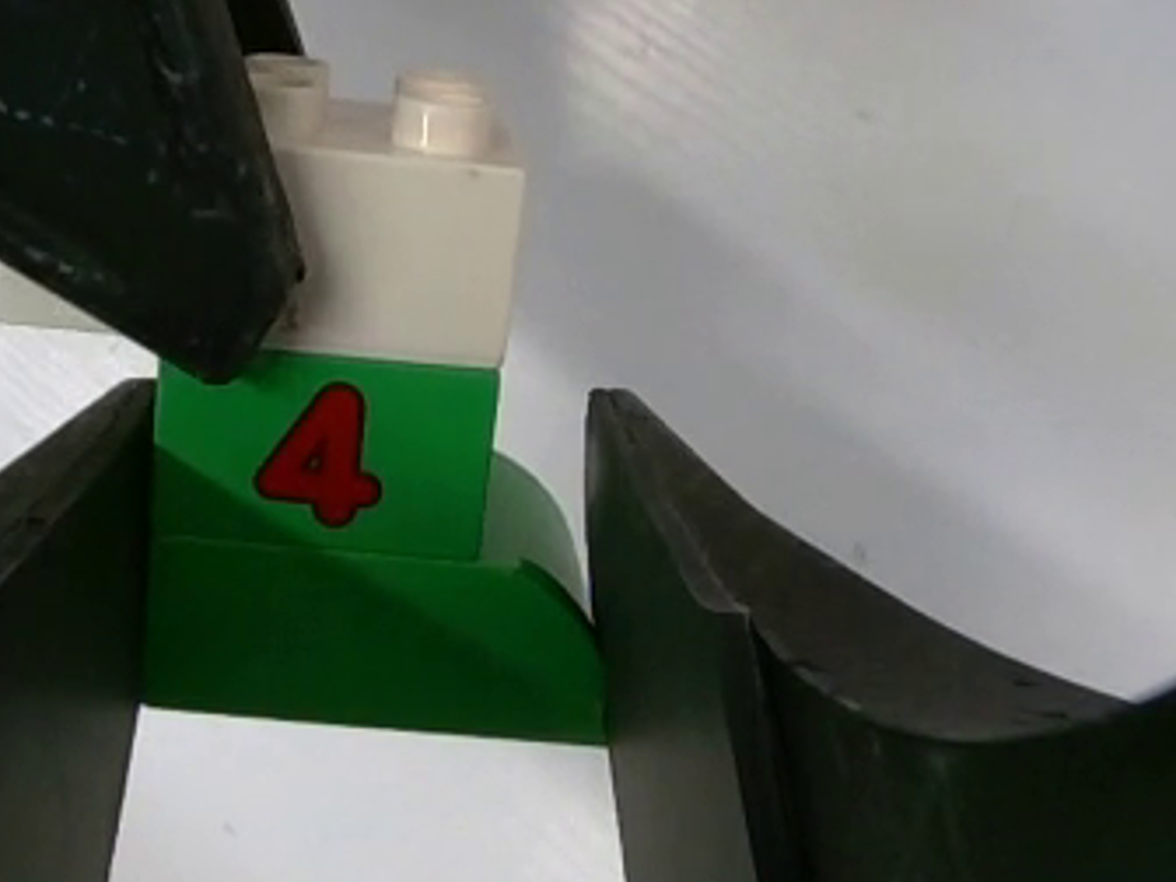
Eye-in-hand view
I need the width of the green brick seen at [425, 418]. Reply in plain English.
Approximately 1.8 cm.
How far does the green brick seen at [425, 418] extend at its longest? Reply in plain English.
Best guess, 3.0 cm.
